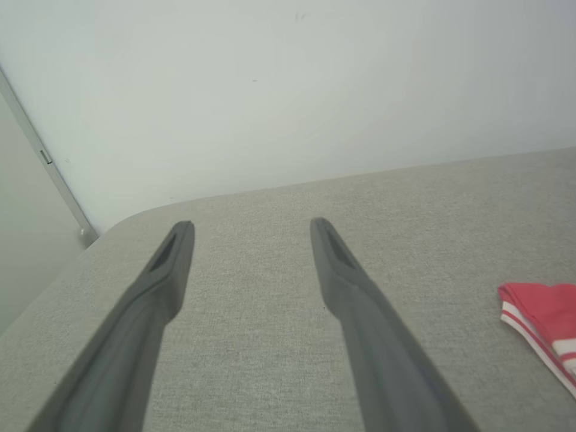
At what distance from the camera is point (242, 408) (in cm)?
19.7

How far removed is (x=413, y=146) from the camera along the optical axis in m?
0.637

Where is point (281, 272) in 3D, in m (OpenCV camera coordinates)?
(-0.007, 0.057, 0.298)

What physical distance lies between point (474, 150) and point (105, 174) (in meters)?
0.885

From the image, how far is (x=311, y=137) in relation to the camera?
64.3 centimetres

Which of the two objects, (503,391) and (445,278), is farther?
(445,278)

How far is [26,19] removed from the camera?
552 millimetres

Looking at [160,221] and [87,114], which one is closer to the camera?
[160,221]

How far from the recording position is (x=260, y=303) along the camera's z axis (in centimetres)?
26.8

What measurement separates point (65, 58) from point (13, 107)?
19.9 centimetres

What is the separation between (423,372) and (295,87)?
0.611 meters

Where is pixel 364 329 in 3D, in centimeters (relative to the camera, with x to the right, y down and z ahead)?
(1.7, 2.6, 6.9)

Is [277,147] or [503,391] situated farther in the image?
[277,147]

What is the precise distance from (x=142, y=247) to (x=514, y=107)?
72.4 cm

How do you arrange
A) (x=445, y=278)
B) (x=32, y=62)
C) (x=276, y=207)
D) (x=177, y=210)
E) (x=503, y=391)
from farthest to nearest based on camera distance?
(x=32, y=62) → (x=177, y=210) → (x=276, y=207) → (x=445, y=278) → (x=503, y=391)

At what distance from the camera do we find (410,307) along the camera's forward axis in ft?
0.785

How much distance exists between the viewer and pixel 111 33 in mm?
559

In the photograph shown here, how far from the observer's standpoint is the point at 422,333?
0.220 meters

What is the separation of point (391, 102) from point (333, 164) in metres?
0.171

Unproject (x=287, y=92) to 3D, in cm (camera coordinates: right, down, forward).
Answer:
(-0.1, -25.6, 59.9)

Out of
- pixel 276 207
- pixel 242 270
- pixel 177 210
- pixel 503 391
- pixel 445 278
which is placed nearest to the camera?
pixel 503 391

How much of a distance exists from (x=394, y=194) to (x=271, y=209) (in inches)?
6.63

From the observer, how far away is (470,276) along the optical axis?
0.253 m
